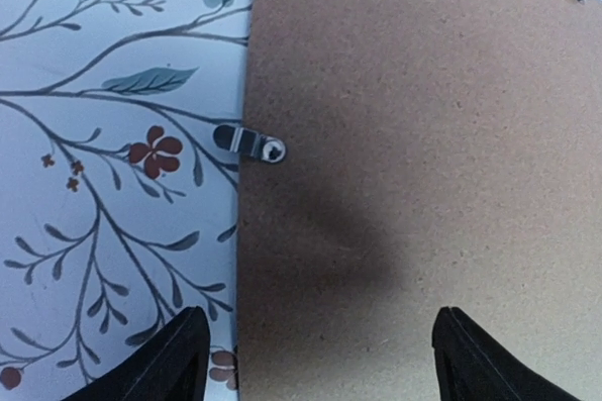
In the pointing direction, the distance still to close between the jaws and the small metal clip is 34 mm.
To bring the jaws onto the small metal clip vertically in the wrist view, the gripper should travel 45 mm up.
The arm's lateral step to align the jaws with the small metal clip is 22 mm to the left.
